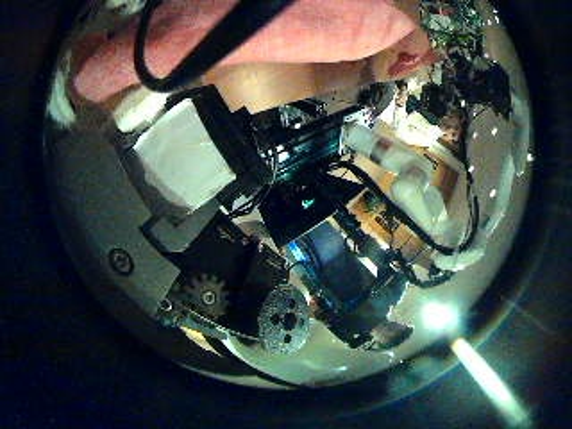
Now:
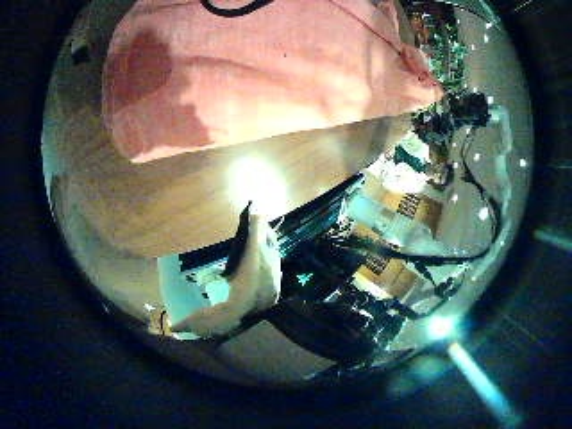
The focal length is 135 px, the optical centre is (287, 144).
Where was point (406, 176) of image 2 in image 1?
[419, 127]
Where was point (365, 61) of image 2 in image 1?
out of view
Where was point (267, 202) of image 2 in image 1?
[254, 92]
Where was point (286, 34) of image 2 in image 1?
out of view
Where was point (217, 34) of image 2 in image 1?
out of view
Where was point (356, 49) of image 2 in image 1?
out of view
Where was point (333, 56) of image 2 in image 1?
out of view
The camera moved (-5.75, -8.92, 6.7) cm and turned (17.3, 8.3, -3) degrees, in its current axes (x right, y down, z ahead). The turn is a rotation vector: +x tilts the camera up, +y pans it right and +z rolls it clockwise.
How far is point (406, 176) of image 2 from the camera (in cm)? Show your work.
Match in image 1: (419, 127)
Lens distortion: too large to triangulate
Estimated depth ≈ 84.6 cm
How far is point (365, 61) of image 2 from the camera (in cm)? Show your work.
Match in image 1: out of view, so can't triangulate
Estimated depth ≈ 14.1 cm
